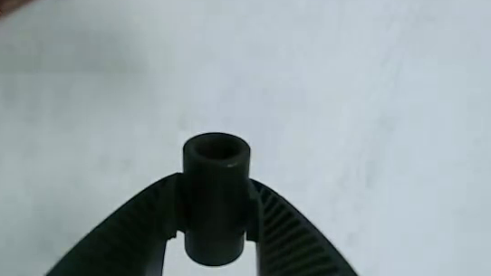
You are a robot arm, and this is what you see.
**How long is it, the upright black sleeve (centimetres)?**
Around 4.3 centimetres

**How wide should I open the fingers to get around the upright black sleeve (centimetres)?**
Around 2.2 centimetres

